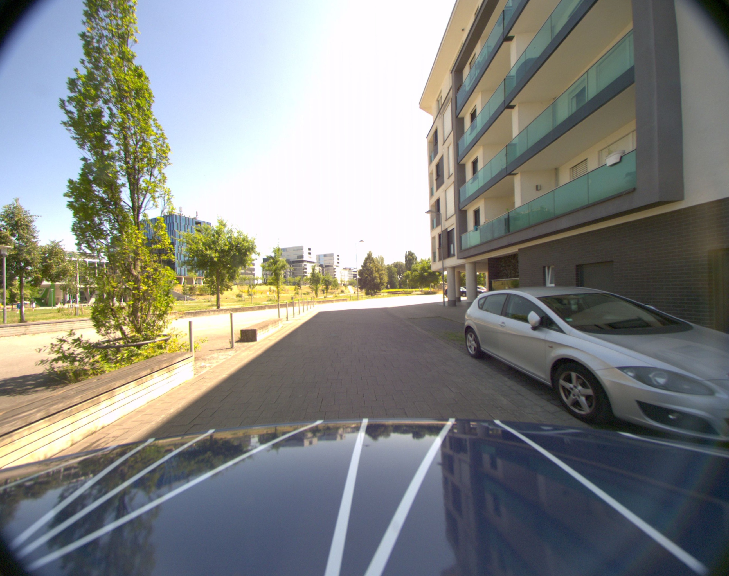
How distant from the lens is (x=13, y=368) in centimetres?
606

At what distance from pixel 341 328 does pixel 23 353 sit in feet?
31.2

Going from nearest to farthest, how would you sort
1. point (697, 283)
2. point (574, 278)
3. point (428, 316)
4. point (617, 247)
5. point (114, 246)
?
1. point (114, 246)
2. point (697, 283)
3. point (617, 247)
4. point (574, 278)
5. point (428, 316)

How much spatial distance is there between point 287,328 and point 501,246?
1017 centimetres

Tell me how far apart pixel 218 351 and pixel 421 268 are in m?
44.0

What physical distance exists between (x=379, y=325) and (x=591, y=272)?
7.49 metres

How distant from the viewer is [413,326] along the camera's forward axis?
10555 mm

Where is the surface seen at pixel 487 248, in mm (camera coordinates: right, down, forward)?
(5928, -2061, 12488)

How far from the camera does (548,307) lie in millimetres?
3696

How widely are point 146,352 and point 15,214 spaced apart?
2186 centimetres

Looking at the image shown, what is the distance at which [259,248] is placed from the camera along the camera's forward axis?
66.9 feet

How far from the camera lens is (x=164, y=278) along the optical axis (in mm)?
5405

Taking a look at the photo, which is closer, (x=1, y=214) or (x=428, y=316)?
(x=428, y=316)

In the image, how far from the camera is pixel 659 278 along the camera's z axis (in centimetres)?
602

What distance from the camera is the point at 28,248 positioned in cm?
1579

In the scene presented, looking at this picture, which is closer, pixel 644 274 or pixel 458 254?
pixel 644 274

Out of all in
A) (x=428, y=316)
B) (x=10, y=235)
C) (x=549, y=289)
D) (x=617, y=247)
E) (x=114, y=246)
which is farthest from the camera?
(x=10, y=235)

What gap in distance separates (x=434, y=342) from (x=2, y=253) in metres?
25.1

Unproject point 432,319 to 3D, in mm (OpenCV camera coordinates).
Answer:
(3303, 1402, 12597)

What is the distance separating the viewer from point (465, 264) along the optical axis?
1632 cm

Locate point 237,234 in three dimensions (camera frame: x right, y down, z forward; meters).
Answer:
(-9.31, -4.06, 18.53)

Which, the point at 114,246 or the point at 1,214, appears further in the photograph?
the point at 1,214

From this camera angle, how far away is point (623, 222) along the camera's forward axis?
6.72 metres
